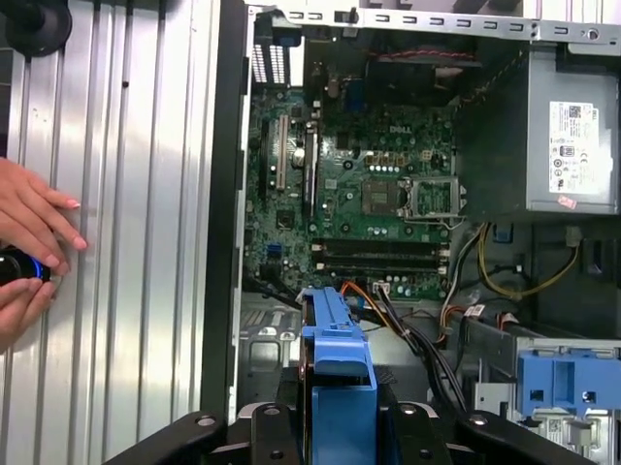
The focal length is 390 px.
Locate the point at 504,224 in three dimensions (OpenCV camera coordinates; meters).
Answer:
(0.241, -0.017, 0.472)

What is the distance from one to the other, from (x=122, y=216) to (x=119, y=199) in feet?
0.072

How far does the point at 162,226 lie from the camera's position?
469mm

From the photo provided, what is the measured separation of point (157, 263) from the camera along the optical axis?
467mm

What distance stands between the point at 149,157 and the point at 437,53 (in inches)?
13.56

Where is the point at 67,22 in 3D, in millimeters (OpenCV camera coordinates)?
(-298, -267, 469)

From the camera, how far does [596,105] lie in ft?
1.059

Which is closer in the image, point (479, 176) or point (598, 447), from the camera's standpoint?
point (598, 447)

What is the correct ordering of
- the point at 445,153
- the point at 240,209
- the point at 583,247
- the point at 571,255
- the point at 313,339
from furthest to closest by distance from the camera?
the point at 445,153 > the point at 571,255 > the point at 583,247 > the point at 240,209 > the point at 313,339

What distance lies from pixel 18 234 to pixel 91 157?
0.395ft

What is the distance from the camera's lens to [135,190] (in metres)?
0.470

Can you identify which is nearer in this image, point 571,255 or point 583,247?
point 583,247

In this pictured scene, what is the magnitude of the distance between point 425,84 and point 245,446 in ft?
1.164

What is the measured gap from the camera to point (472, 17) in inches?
12.08

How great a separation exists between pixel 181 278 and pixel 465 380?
1.112 ft

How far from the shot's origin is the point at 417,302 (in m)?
0.463

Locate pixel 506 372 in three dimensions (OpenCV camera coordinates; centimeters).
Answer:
(16.8, 11.4, 32.3)

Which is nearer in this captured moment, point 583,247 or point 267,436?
point 267,436

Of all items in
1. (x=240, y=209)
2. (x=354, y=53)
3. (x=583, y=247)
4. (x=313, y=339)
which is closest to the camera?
(x=313, y=339)

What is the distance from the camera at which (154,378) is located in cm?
46.1

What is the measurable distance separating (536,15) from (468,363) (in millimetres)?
446

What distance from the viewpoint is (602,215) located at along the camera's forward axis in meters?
0.326

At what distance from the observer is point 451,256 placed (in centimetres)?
46.5
